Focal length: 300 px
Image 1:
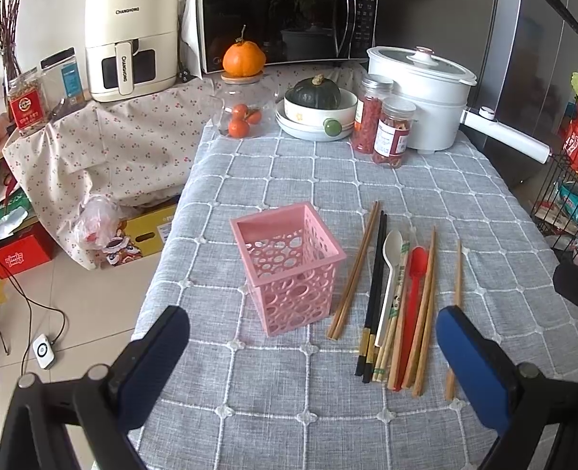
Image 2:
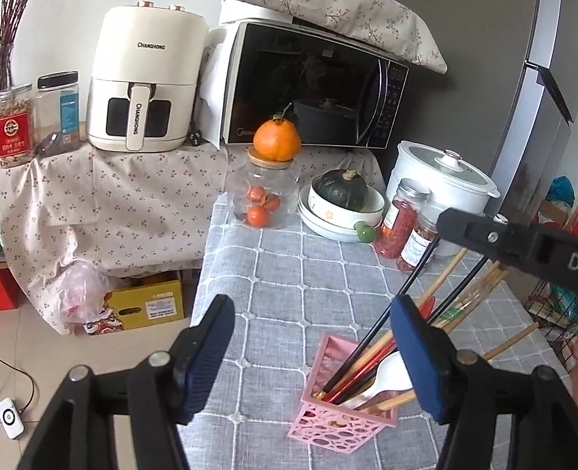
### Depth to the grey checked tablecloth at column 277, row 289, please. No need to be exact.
41 centimetres

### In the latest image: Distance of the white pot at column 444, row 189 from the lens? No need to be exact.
47 centimetres

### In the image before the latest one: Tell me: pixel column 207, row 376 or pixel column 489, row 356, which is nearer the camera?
pixel column 489, row 356

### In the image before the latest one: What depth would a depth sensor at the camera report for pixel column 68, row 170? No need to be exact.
54 centimetres

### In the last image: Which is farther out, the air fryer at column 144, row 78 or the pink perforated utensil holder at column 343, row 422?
the air fryer

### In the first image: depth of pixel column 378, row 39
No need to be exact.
81 centimetres

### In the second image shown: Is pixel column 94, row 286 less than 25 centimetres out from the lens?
no

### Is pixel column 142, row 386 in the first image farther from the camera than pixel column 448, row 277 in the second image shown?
no

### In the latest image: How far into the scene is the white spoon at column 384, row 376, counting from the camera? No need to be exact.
20 centimetres

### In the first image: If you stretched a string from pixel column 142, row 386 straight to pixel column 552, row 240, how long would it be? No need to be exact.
71 centimetres

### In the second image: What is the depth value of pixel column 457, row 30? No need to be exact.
60 centimetres

